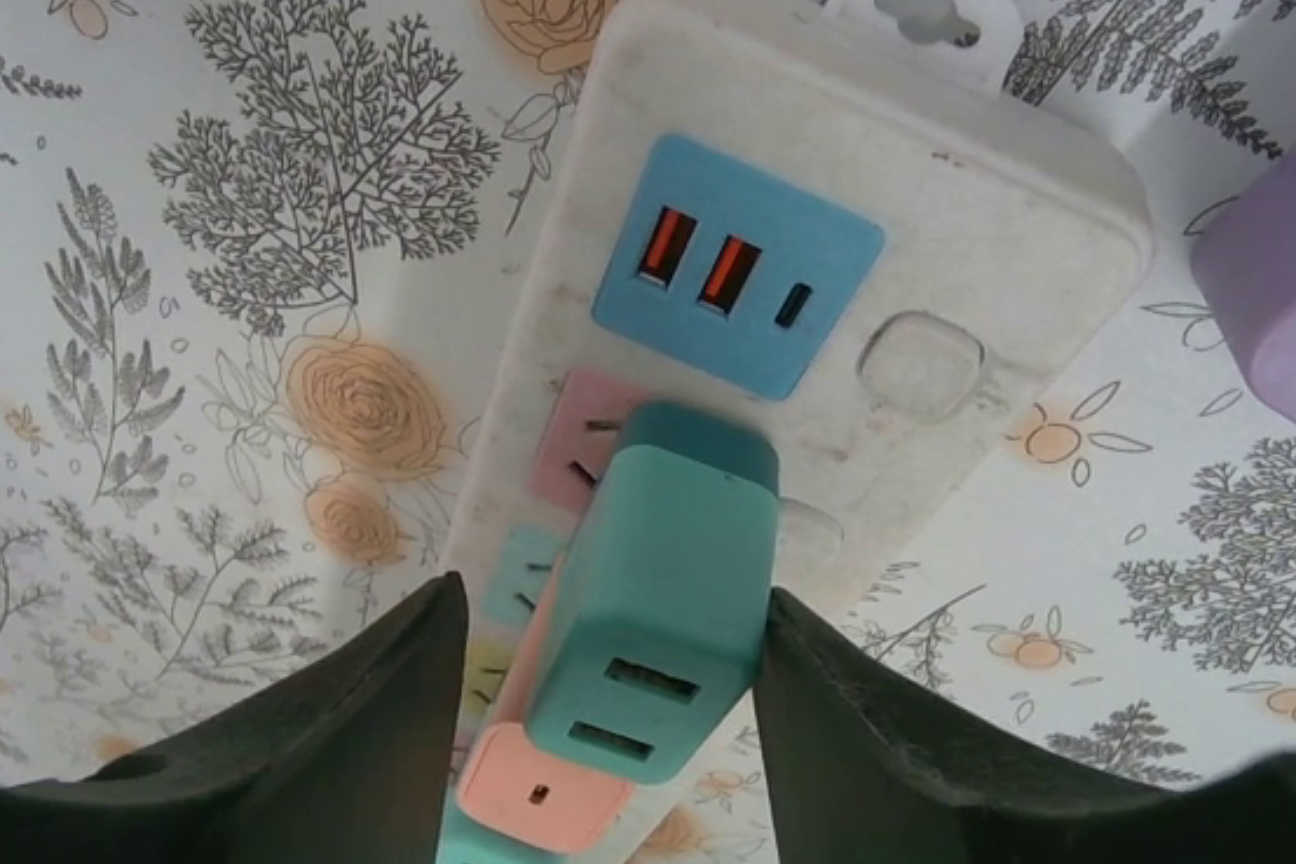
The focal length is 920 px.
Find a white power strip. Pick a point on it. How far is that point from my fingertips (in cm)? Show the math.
Where the fingertips would meet: pixel (605, 606), depth ~ 14.9 cm
White power strip: pixel (1011, 216), depth ~ 11.7 cm
Ahead = object depth - fingertip depth = 11.7 - 14.9 = -3.2 cm
Right of the fingertips ~ 5.2 cm
Down from the fingertips ~ -5.4 cm
Distance = sqrt(ahead**2 + right**2 + down**2) = sqrt((-3.2)**2 + 5.2**2 + (-5.4)**2) = 8.2 cm
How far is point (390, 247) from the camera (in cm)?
18.2
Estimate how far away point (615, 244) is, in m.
0.14
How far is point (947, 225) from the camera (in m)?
0.12
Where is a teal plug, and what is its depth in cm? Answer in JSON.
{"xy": [666, 574], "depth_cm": 12.6}
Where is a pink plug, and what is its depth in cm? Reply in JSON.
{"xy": [556, 806], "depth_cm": 16.3}
